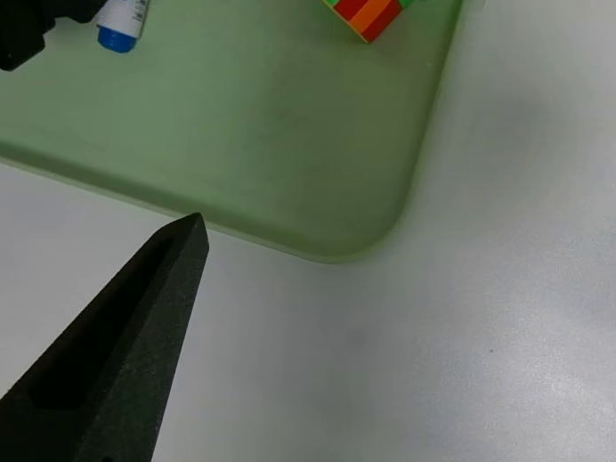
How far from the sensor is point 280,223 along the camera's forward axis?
0.823 ft

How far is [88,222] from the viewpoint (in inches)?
10.98

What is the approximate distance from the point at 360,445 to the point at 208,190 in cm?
13.1

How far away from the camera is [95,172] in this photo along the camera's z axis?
273 mm

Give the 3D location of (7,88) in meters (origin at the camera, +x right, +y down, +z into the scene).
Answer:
(-0.134, -0.064, 0.280)

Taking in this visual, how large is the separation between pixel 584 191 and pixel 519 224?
2.8 centimetres

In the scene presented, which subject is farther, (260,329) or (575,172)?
(260,329)

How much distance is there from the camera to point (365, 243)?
0.792 ft

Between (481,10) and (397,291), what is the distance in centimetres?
11.6

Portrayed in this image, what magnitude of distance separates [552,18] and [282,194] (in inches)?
4.99

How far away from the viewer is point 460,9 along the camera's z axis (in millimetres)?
218

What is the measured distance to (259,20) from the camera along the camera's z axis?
0.243 metres

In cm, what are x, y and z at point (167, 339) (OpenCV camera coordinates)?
(-2.4, 1.9, 10.2)

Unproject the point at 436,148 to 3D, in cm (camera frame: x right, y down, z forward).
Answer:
(5.2, -3.3, 23.0)

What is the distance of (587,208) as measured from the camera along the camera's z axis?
8.48 inches

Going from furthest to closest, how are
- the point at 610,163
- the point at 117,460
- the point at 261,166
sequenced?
1. the point at 261,166
2. the point at 610,163
3. the point at 117,460

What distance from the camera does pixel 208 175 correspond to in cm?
25.7

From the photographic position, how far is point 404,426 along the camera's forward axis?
0.246 m

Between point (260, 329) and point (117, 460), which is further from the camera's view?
point (260, 329)

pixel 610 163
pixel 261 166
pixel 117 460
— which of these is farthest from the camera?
pixel 261 166

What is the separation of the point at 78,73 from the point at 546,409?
248 mm

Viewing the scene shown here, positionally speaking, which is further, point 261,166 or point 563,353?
point 261,166

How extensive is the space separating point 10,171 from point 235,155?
4.47 inches
